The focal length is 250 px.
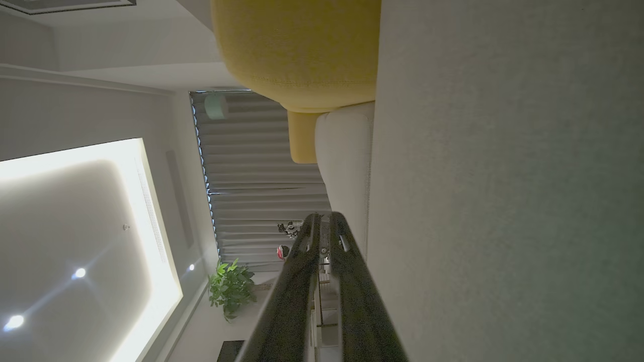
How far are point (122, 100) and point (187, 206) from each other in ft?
5.892

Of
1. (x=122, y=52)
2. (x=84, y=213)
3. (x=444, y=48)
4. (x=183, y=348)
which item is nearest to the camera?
(x=444, y=48)

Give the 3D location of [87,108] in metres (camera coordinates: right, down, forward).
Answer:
(-2.085, -0.830, 2.112)

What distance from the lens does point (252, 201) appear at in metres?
4.053

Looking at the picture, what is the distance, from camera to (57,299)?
175.9cm

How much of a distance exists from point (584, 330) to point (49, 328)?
2736 mm

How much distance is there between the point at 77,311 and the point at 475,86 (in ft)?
9.677

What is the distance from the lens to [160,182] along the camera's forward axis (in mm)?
3221

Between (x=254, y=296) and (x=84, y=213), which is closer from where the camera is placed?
(x=84, y=213)

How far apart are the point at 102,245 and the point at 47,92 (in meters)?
1.332

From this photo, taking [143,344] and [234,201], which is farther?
[234,201]

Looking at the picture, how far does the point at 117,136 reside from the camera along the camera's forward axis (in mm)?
2484

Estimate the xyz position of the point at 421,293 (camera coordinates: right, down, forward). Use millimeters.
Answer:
(96, 89, 237)

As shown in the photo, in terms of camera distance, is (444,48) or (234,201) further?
(234,201)

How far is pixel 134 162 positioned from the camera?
2672 millimetres

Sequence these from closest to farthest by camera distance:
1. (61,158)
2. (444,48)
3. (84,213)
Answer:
(444,48)
(61,158)
(84,213)

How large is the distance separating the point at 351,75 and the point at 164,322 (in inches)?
144.81

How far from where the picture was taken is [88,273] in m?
2.080

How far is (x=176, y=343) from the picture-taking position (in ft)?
10.133

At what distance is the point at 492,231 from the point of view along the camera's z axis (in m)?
0.148

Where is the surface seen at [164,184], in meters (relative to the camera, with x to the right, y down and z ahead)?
(-2.121, -0.227, 3.311)

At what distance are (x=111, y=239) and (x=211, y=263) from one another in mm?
2118

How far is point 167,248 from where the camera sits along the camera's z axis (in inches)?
122.29
